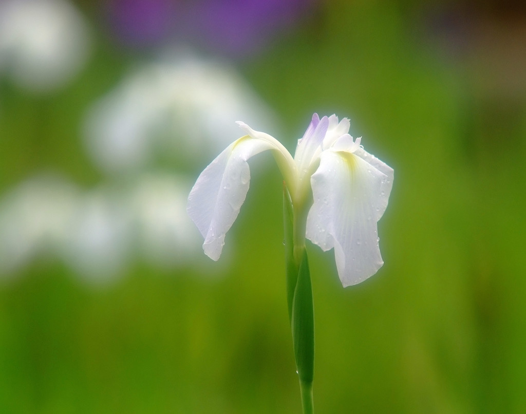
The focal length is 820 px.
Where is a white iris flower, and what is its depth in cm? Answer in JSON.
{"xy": [313, 189], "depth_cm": 40.7}
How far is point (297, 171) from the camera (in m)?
0.451
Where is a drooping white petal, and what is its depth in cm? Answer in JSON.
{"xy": [350, 211], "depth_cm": 42.2}
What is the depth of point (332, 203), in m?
0.412
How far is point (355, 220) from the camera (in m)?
0.420
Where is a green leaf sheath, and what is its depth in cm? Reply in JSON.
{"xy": [289, 248], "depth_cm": 42.7}
